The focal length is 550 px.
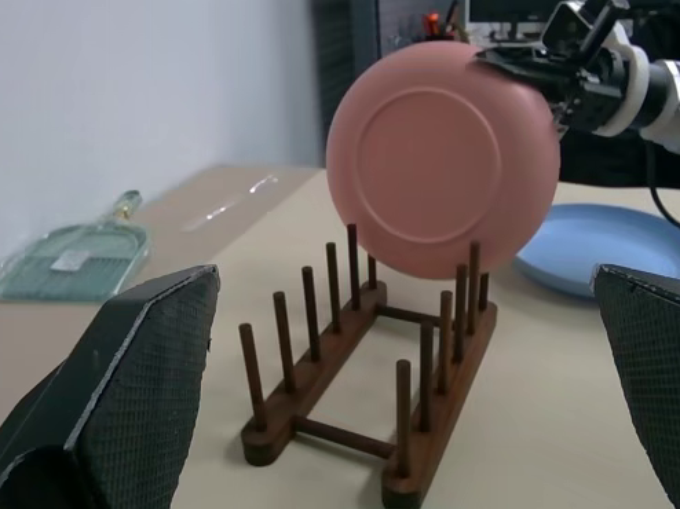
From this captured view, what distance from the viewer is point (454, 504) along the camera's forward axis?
0.30 meters

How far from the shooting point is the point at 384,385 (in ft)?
1.29

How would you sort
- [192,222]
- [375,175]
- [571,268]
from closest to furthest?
[375,175] → [571,268] → [192,222]

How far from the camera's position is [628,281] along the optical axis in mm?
88

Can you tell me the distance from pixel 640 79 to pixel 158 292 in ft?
1.34

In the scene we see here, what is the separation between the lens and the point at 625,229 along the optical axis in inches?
23.04

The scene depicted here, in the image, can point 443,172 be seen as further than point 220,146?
No

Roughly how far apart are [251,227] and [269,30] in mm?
526

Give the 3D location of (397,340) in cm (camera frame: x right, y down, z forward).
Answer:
(4.6, 6.9, 43.7)

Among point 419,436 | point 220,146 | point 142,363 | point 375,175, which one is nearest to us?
point 142,363

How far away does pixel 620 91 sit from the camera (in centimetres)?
38.5

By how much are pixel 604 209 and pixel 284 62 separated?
718 millimetres

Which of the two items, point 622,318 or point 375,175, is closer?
point 622,318

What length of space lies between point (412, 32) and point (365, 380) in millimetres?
1149

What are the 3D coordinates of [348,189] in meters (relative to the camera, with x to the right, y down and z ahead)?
(0.007, -0.051, 0.425)

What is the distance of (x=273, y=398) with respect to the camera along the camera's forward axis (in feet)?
1.20

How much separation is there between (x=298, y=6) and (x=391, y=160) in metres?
0.85

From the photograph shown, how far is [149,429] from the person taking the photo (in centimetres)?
7.4

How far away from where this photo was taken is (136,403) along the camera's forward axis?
0.231 ft

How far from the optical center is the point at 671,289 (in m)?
0.08

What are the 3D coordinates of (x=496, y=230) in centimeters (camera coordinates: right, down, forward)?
(11.2, -1.7, 38.5)

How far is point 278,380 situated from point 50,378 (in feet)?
1.13

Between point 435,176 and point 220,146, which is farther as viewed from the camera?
point 220,146
